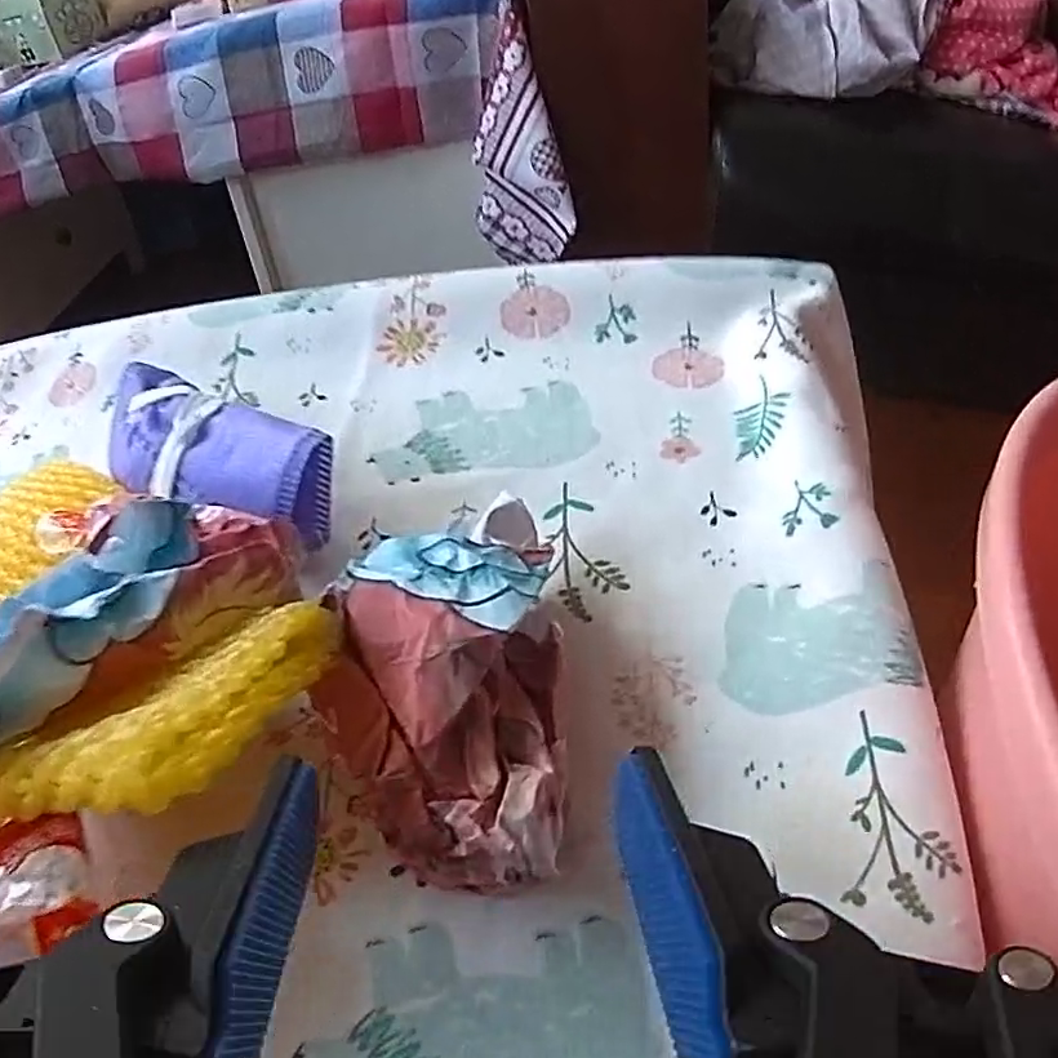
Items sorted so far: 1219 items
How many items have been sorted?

1219 items have been sorted so far.

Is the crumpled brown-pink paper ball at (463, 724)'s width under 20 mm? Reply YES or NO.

NO

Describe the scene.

A gripper reaches over a surface with a white cover printed with animals and plants, towards a crumpled pink and blue item. Other crumpled and fabric items lie to the left, and a pink container stands at the right. Behind are a table with a checked cloth and a dark seat with fabric piled on it.

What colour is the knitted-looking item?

Yellow

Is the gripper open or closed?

Open

